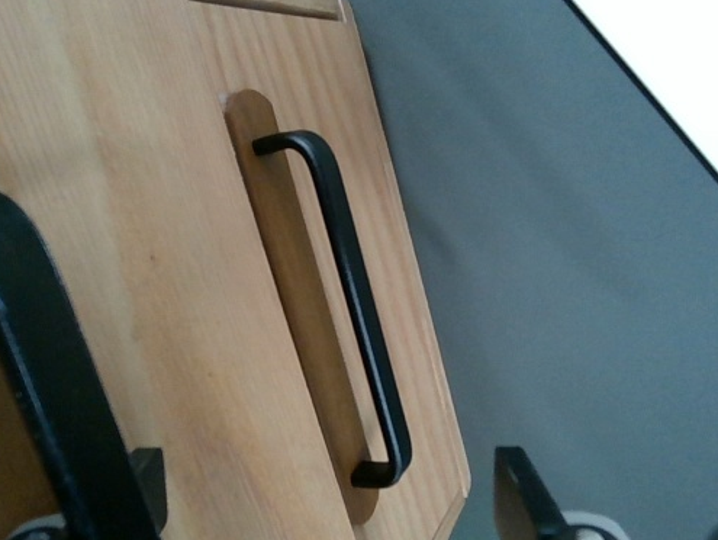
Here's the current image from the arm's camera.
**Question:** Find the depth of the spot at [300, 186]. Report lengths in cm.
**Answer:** 25.9

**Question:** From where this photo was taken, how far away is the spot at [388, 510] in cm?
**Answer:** 29.7

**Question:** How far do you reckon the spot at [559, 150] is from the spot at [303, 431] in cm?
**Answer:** 20.2

